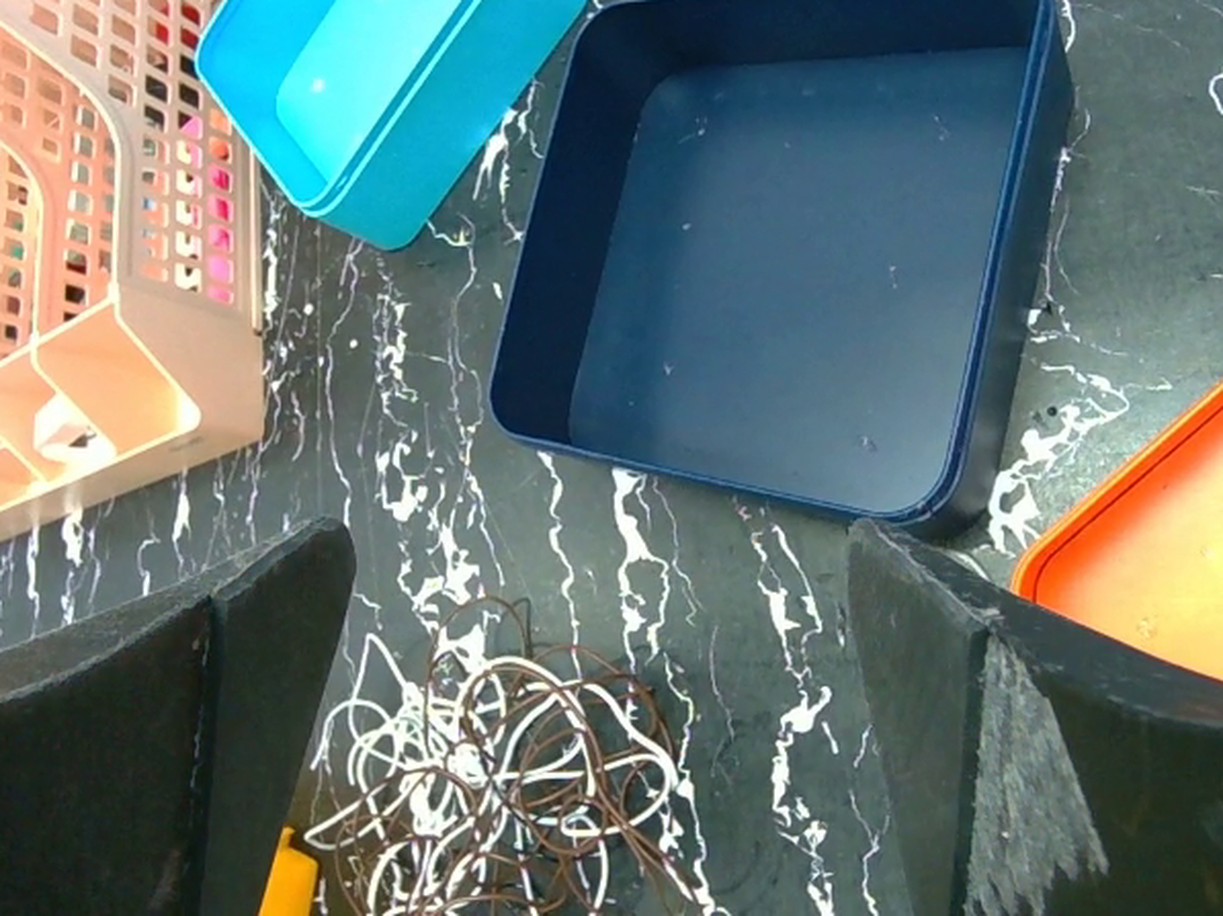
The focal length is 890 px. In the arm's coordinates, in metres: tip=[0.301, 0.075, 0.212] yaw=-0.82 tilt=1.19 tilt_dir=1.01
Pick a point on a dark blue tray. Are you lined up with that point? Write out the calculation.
Dark blue tray: at (773, 292)
Where the gripper would land if lowered straight down: (913, 594)
Offset right in the picture: about -0.045 m
Offset up in the picture: about 0.122 m
Picture right, in the arm's axes = (cos(yaw), sin(yaw)) = (cos(-0.82), sin(-0.82)) = (0.682, -0.731)
Picture up, in the arm's axes = (-sin(yaw), cos(yaw)) = (0.731, 0.682)
Move = offset right * picture right + offset up * picture up = -0.045 * (0.682, -0.731) + 0.122 * (0.731, 0.682) = (0.058, 0.116) m
Goal = tip + move = (0.301, 0.075) + (0.058, 0.116) = (0.359, 0.191) m
Distance to move = sqrt(0.058^2 + 0.116^2) = 0.130 m
Lined up (within 0.02 m)? 0.130 >= 0.02, so no
